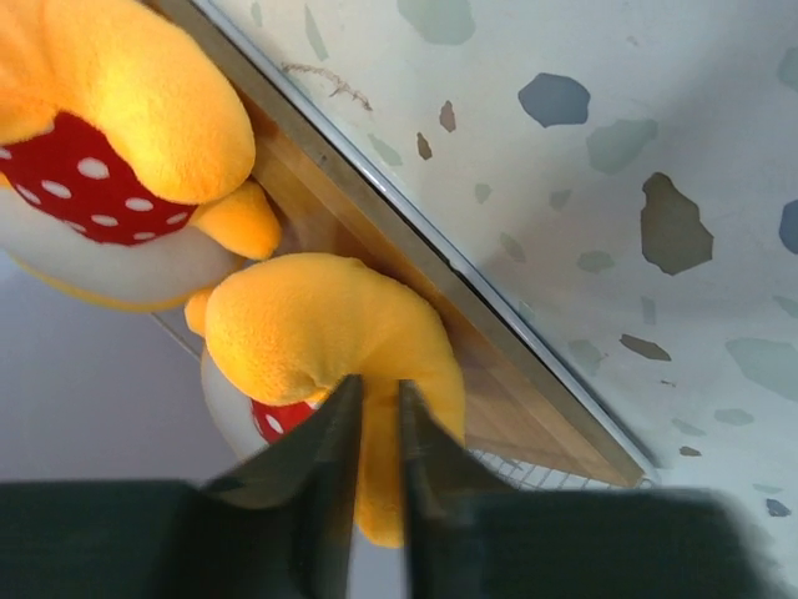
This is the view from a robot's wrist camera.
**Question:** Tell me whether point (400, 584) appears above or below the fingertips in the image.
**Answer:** In the image, point (400, 584) is below the fingertips.

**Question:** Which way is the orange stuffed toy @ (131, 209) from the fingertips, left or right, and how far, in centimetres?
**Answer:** From here, 8.6 centimetres to the left.

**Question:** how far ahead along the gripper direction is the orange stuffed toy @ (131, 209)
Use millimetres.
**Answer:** Approximately 55 millimetres.

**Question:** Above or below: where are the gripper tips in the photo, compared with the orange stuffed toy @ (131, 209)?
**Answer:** In the photo, the gripper tips are below the orange stuffed toy @ (131, 209).

